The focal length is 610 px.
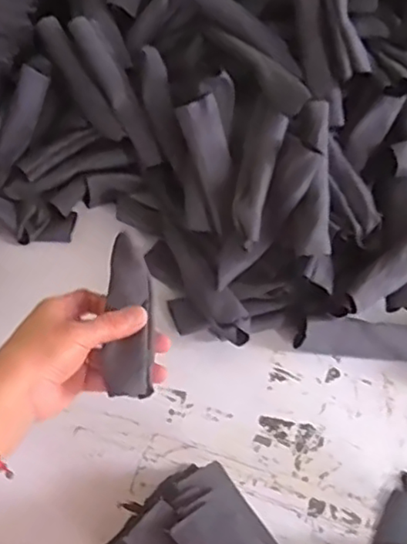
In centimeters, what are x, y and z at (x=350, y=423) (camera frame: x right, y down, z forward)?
(13.3, 14.1, 57.7)

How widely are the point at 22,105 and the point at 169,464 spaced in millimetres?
378

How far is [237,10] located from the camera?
610mm

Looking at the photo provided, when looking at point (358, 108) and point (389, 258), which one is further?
point (358, 108)

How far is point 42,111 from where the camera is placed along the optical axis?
654 mm

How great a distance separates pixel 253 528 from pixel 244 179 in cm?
30.2

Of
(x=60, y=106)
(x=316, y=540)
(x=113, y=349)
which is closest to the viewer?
(x=113, y=349)

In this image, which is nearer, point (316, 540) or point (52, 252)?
point (316, 540)

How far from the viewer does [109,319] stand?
17.72 inches

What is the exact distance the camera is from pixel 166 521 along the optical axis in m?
0.428

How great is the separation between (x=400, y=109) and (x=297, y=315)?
22.2 cm

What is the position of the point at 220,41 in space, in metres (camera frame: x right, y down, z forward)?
(0.010, -0.211, 0.630)

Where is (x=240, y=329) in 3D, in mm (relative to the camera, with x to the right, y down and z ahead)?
(31, 53, 561)

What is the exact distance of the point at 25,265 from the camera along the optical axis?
59.1cm

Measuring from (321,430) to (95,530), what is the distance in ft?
0.737

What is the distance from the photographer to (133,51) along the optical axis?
65.7 cm

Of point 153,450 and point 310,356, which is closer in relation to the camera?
point 153,450

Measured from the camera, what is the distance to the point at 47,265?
0.598 meters

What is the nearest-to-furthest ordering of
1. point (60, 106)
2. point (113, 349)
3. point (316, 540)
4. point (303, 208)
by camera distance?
point (113, 349), point (316, 540), point (303, 208), point (60, 106)

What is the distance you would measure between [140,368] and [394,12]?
0.439m

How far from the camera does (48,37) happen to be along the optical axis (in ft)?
2.086

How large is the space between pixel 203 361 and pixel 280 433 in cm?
9.6

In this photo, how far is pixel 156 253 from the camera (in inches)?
24.98
